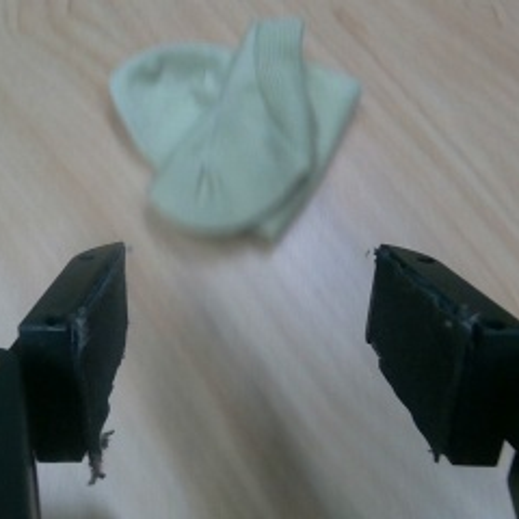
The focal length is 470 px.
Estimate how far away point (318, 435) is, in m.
0.150
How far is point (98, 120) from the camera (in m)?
0.201
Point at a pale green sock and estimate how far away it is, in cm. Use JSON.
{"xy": [236, 115], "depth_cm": 18.1}
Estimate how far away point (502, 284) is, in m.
0.168
